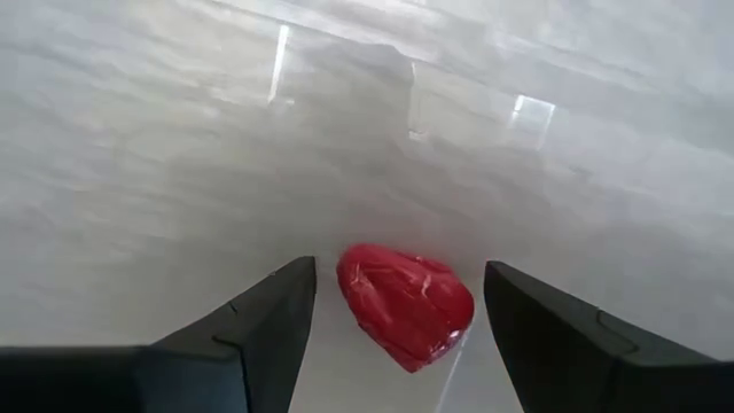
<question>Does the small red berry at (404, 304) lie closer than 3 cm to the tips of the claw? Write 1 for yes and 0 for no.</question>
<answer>1</answer>
